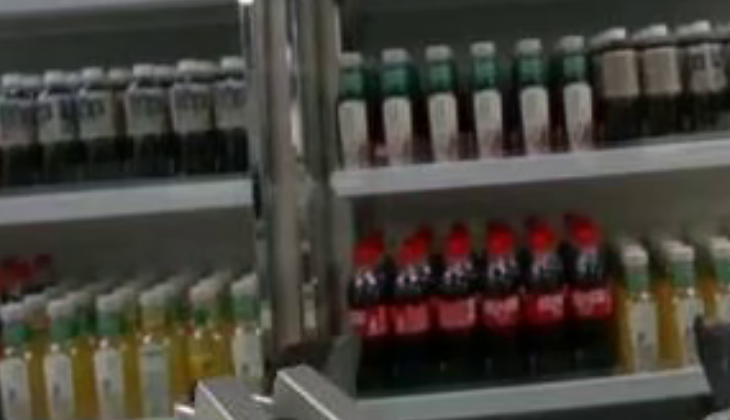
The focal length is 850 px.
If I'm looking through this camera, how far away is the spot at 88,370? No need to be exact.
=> 141 cm
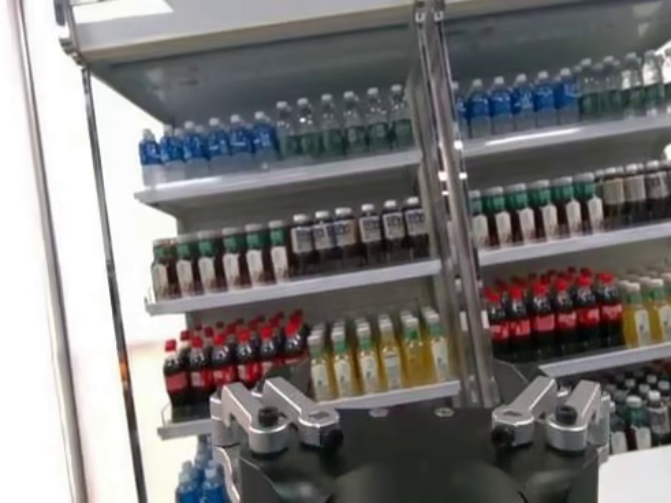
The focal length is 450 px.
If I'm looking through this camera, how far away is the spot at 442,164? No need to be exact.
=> 122 cm
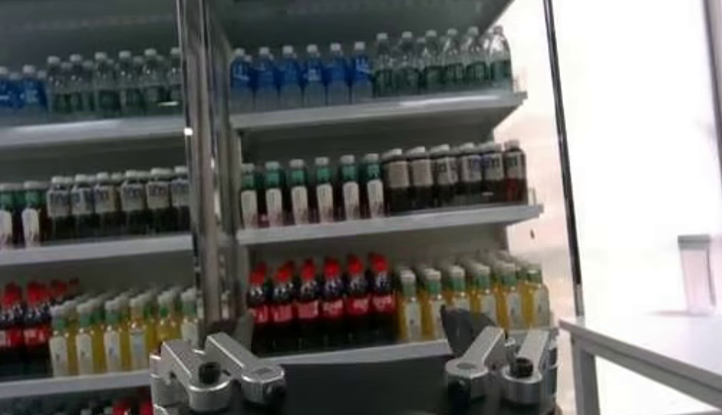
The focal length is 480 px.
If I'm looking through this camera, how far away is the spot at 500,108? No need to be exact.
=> 146 cm
